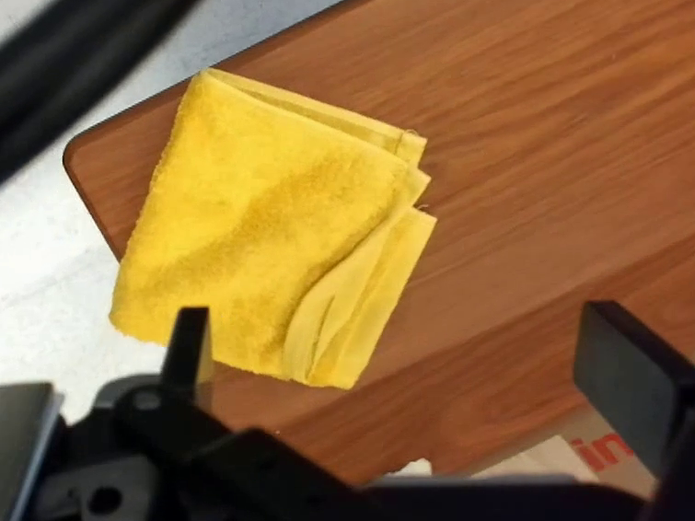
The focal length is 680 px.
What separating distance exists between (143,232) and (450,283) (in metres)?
0.198

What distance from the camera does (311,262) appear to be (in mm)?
409

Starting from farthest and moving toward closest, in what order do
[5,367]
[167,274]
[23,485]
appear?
[5,367] > [167,274] > [23,485]

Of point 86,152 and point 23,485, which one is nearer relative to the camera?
point 23,485

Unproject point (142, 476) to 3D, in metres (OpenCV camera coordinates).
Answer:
(-0.032, 0.034, 0.104)

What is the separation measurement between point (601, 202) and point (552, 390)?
132mm

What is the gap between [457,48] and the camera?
1.342ft

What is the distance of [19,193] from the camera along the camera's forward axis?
1.040m

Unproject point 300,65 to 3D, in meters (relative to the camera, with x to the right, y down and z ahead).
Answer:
(-0.028, -0.116, 0.401)

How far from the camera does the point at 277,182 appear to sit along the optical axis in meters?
0.396

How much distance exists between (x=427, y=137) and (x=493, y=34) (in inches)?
2.78

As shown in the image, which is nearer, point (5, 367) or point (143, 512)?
point (143, 512)

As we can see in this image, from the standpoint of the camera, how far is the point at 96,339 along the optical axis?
1133 mm

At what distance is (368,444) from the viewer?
1.527 feet

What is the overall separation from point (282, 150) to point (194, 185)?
0.056 metres

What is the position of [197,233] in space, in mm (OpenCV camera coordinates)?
(-90, -16, 398)

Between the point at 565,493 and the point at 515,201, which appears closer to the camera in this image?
the point at 565,493

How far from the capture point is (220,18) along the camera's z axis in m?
1.030

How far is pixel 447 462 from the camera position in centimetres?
48.0

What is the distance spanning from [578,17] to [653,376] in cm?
33.8

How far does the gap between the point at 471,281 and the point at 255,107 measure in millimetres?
180

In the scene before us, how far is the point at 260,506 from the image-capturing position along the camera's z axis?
0.271ft

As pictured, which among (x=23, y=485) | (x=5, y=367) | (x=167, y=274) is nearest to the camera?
(x=23, y=485)
